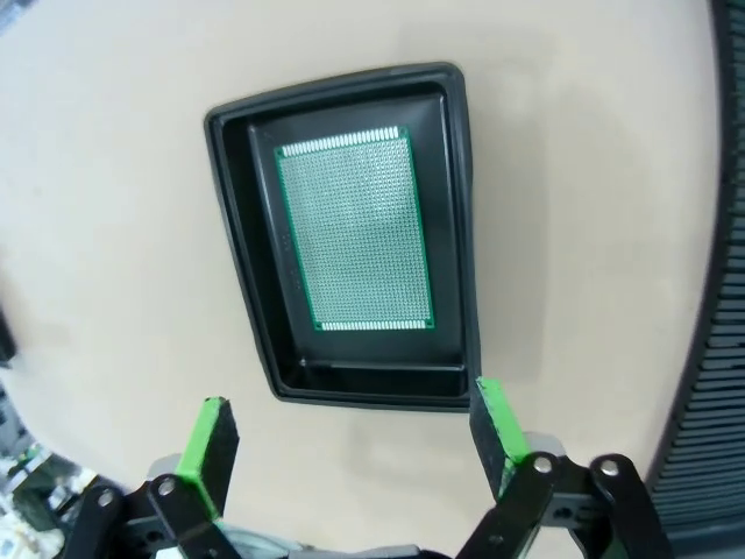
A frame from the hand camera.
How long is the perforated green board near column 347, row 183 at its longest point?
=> About 11.8 centimetres.
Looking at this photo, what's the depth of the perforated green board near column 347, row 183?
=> Roughly 23.0 centimetres.
